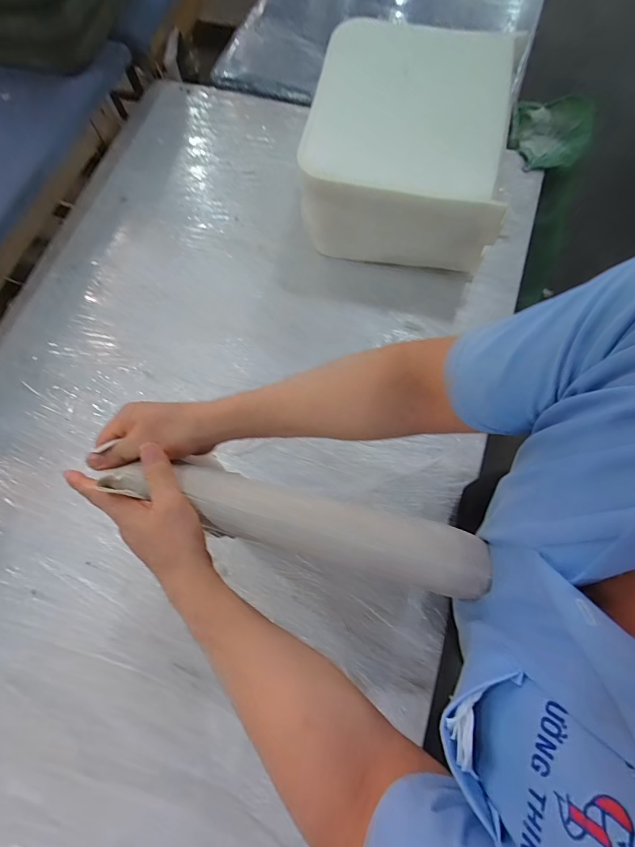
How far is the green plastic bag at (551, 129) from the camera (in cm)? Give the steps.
Opposite edges: (509, 133), (592, 133)
True span: about 22.5 cm
Span in pixels = 592 - 509 = 83 px
Focal length: about 370 px
Depth = focal length * true span / span in pixels = 370 * 22.5 / 83 = 100.3 cm
